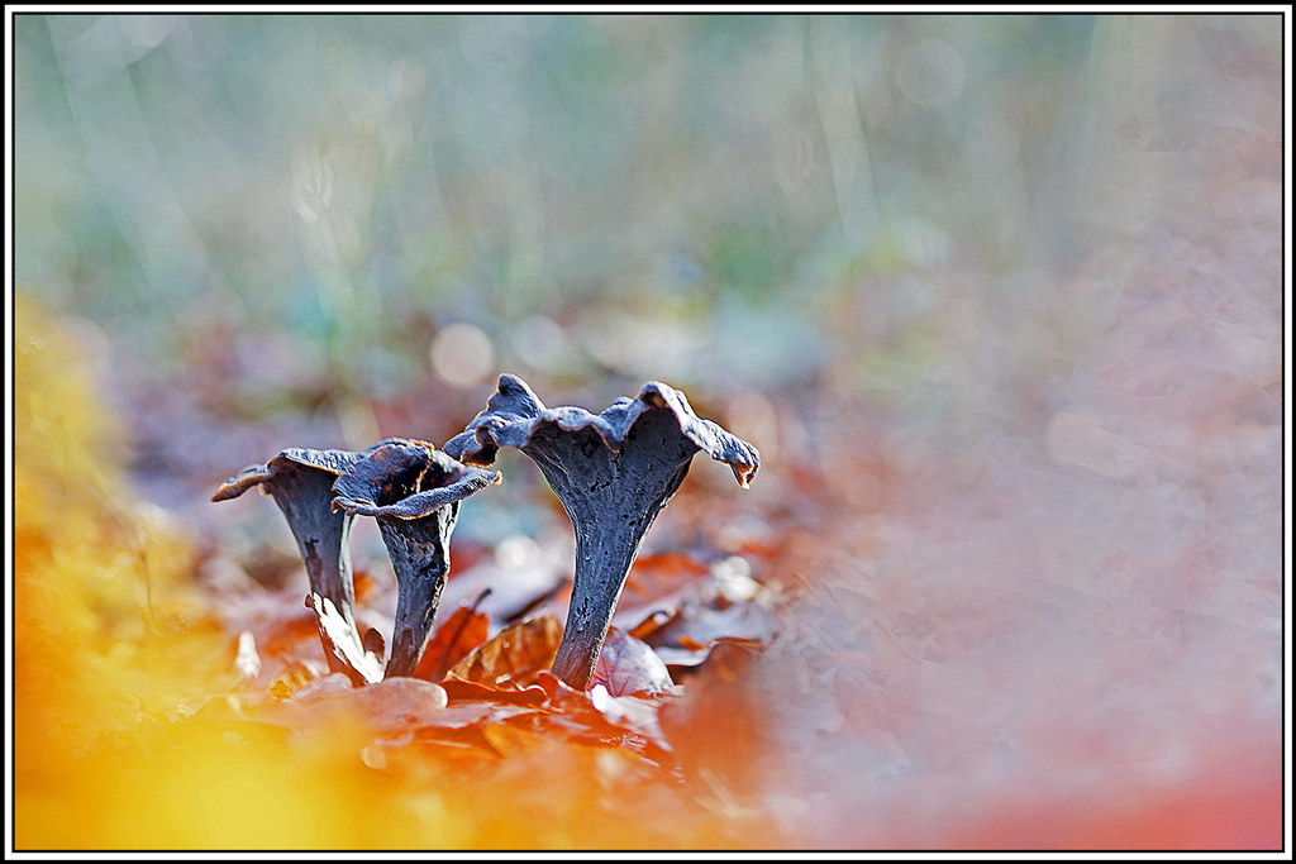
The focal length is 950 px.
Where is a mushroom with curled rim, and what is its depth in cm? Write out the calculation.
Position in the image: (603, 486)
Edge pixels: (585, 688), (615, 400)
Apparent size = √((615 - 585)² + (688 - 400)²) = 290 px
Physical size ≈ 7.2 cm
Distance from the camera = focal length · physical size / apparent size = 950 · 7.2 / 290 = 23.6 cm
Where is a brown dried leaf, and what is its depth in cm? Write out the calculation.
Position in the image: (511, 654)
Edge pixels: (447, 679), (561, 631)
Apparent size = √((561 - 447)² + (679 - 631)²) = 124 px
Physical size ≈ 3.7 cm
Distance from the camera = focal length · physical size / apparent size = 950 · 3.7 / 124 = 28.3 cm
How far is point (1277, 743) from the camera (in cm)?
24.8
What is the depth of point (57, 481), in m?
0.360
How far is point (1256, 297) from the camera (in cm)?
40.5
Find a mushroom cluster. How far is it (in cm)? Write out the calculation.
Position in the image: (434, 487)
Edge pixels: (213, 499), (757, 461)
Apparent size = √((757 - 213)² + (499 - 461)²) = 545 px
Physical size ≈ 14.1 cm
Distance from the camera = focal length · physical size / apparent size = 950 · 14.1 / 545 = 24.6 cm
